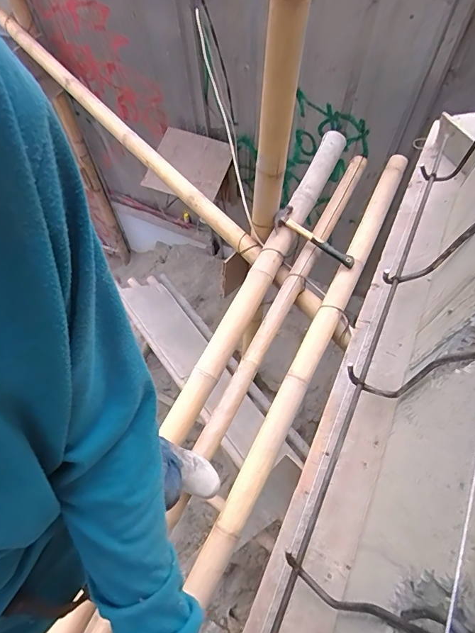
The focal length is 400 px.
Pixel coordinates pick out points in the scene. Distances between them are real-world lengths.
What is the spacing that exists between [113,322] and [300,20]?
2.707ft

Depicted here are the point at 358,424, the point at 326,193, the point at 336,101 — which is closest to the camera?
the point at 358,424

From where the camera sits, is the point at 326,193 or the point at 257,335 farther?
the point at 326,193

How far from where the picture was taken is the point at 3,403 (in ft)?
0.734

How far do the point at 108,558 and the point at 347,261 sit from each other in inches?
47.67

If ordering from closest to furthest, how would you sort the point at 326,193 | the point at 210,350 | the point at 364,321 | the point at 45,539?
the point at 45,539 → the point at 364,321 → the point at 210,350 → the point at 326,193

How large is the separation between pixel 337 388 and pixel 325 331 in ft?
2.448

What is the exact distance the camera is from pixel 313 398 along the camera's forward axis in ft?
9.282

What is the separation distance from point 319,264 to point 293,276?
0.461ft

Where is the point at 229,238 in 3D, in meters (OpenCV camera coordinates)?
(-0.031, -0.308, 1.588)

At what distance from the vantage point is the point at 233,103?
186.2 centimetres

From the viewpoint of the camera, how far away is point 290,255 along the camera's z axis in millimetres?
1504

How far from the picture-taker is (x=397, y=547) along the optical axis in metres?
0.362

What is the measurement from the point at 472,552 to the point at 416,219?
58.4 cm

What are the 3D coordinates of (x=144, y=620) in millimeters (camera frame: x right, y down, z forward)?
(-79, 261, 349)

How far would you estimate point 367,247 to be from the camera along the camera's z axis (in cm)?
142.3

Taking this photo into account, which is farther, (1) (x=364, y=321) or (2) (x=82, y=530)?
(1) (x=364, y=321)

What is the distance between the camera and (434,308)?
566 mm

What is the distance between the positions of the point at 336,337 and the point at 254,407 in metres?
1.053

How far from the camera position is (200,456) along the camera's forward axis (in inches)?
46.47

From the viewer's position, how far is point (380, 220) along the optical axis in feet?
4.866

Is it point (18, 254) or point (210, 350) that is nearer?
point (18, 254)

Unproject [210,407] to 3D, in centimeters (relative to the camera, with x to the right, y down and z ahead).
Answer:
(-14.1, 47.5, 211.7)
